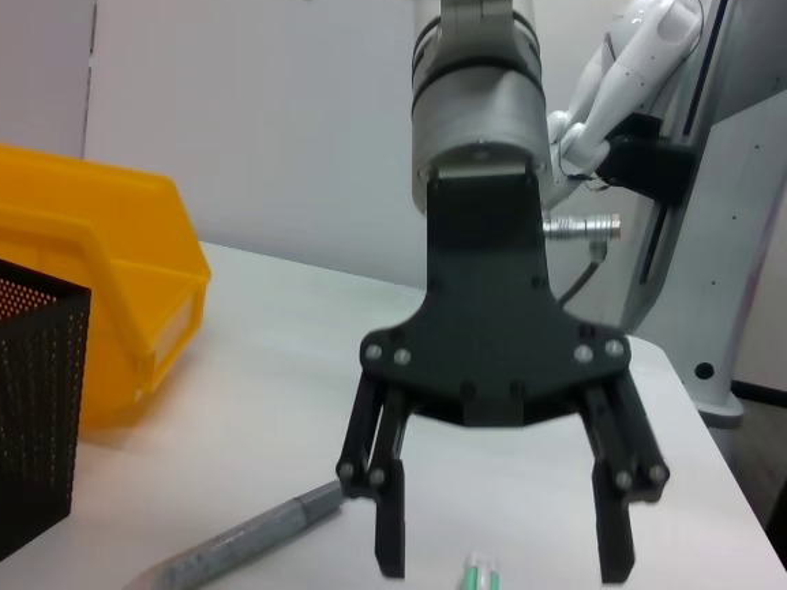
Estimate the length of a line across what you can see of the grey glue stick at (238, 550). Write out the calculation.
Real size ≈ 1.6 cm
Edges: (229, 530), (245, 563)
Size in the image = √((245 − 229)² + (563 − 530)²) = 37 px
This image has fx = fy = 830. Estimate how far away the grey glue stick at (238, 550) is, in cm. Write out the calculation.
Distance from the camera = focal length × real size ÷ size in the image = 830 × 1.6 ÷ 37 = 35.9 cm
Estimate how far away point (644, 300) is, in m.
1.949
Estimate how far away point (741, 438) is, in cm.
217.0
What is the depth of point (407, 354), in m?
0.274
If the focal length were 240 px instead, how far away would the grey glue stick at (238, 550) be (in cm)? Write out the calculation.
Distance from the camera = focal length × real size ÷ size in the image = 240 × 1.6 ÷ 37 = 10.4 cm
